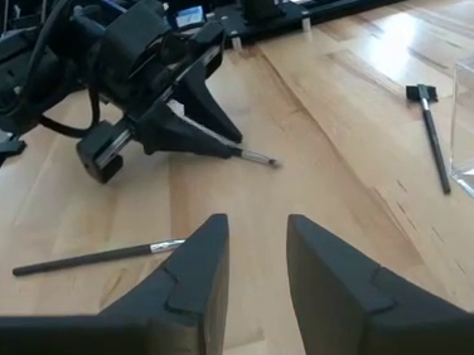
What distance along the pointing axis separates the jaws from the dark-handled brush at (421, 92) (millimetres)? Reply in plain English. Only counting the approach direction, the dark-handled brush at (421, 92) is forward of the fingertip plane by 263 mm.
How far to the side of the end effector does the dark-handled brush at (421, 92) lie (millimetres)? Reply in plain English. Taken left-right from the claw, the dark-handled brush at (421, 92) is located 166 mm right.
